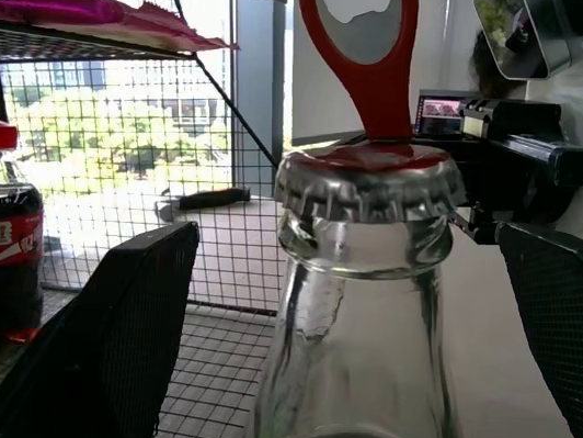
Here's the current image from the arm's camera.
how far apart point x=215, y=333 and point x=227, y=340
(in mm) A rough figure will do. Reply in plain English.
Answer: The segment joining point x=215, y=333 and point x=227, y=340 has a length of 15 millimetres.
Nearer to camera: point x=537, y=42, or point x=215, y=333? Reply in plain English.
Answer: Of point x=537, y=42 and point x=215, y=333, the shallower in depth is point x=537, y=42.
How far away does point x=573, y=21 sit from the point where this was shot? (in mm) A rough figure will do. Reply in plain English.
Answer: From the lens, point x=573, y=21 is about 142 millimetres away.
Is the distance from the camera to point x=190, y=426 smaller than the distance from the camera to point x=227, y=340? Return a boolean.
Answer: True
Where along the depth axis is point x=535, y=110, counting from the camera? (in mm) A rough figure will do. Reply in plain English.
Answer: The range from the camera to point x=535, y=110 is 151 millimetres.
